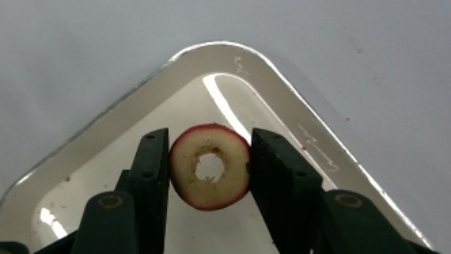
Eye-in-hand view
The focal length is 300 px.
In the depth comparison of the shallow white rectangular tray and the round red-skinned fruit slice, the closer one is the round red-skinned fruit slice.
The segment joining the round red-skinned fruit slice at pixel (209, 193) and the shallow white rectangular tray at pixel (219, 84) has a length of 3 inches.
